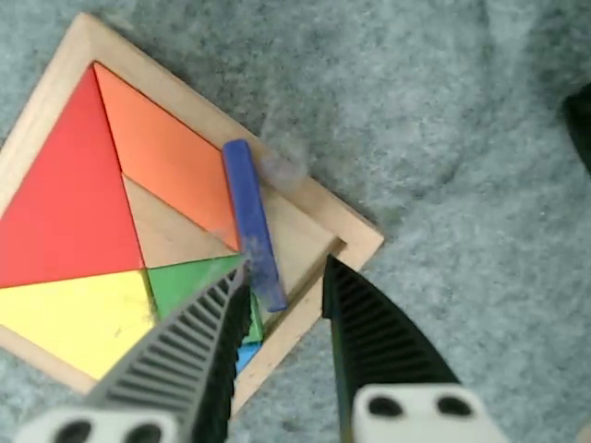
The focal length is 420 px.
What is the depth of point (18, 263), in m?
0.147
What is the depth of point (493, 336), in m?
0.169
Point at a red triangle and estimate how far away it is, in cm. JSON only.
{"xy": [60, 204], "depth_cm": 14.1}
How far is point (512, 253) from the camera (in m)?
0.158
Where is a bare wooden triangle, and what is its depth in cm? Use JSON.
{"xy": [171, 235], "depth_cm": 14.6}
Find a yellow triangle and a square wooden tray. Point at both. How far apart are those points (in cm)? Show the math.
Yellow triangle: pixel (78, 315), depth ≈ 15.4 cm
Square wooden tray: pixel (355, 242), depth ≈ 14.7 cm
Offset across the image ≈ 10.4 cm
Depth offset = 15.4 − 14.7 = 0.7 cm
Total distance = √(offset across the image² + depth offset²) = √(10.4² + 0.7²) = 10.4 cm
